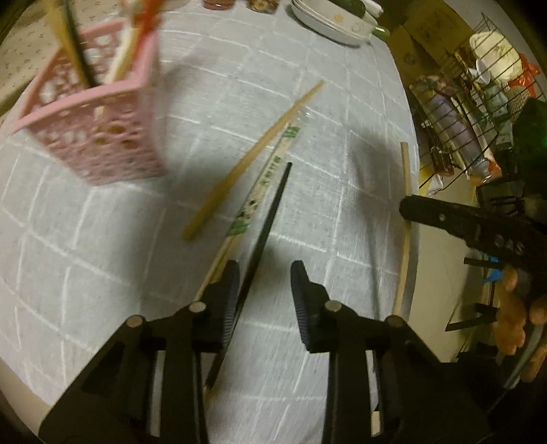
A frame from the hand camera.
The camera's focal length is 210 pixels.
Q1. Quick sanity check: the spot at 376,72 more than 50 cm out from the camera? (Y/N)
A1. N

Q2. So how far away from us is the spot at 399,200 in this picture? (in centimetres)
A2. About 21.8 cm.

Q3. closer to camera: the spot at 261,205 or the spot at 325,136?
A3. The spot at 261,205.

Q4. How far from the spot at 325,136 is the spot at 261,205? (in centimetres)
A4. Around 10.7 cm.

Q5. Which one is less deep in the scene, the spot at 189,109 or the spot at 357,131?
A5. Closer: the spot at 189,109

Q6. Let me know whether the spot at 174,88 is farther from the camera than 40 cm. (Y/N)
A6. N

